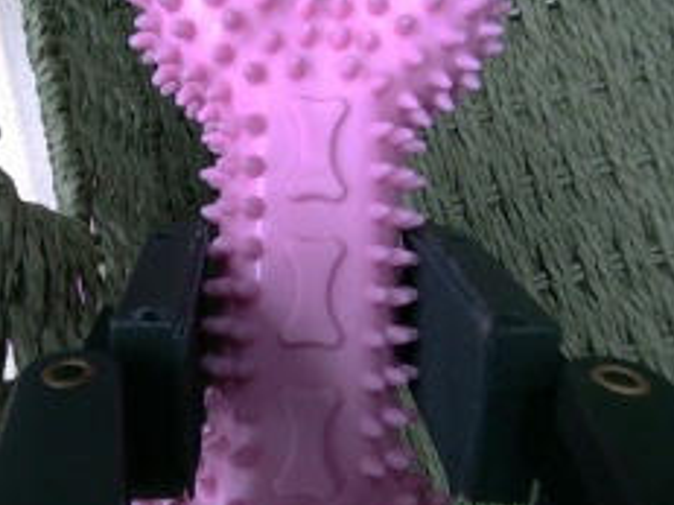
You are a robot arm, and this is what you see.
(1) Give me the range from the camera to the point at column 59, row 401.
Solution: 0.059 metres
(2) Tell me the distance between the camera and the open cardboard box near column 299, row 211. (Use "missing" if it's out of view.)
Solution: missing
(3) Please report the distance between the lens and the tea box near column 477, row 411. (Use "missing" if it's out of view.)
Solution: missing
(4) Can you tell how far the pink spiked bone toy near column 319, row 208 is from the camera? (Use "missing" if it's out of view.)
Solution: 0.081 metres
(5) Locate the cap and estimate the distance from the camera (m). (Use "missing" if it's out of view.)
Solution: missing
